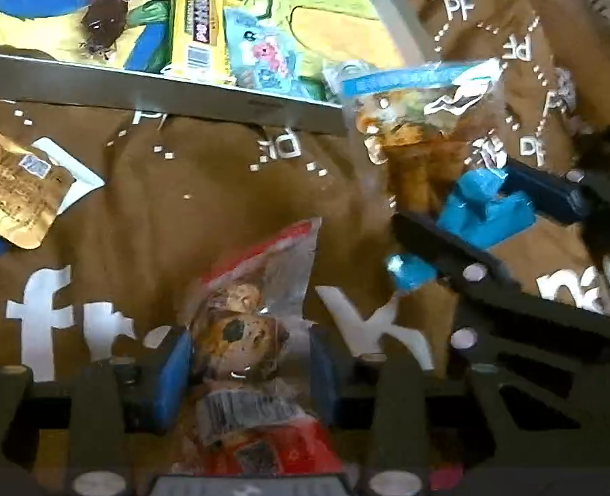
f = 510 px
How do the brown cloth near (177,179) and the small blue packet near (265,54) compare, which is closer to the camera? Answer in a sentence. The brown cloth is closest.
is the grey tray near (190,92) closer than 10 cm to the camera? No
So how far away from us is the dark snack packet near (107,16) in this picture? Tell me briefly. Approximately 28.3 cm.
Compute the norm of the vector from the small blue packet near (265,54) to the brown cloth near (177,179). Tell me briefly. Approximately 11.3 cm.
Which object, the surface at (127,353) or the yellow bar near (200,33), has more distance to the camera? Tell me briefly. the yellow bar near (200,33)
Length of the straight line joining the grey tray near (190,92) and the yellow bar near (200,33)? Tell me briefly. Just about 6.6 cm.
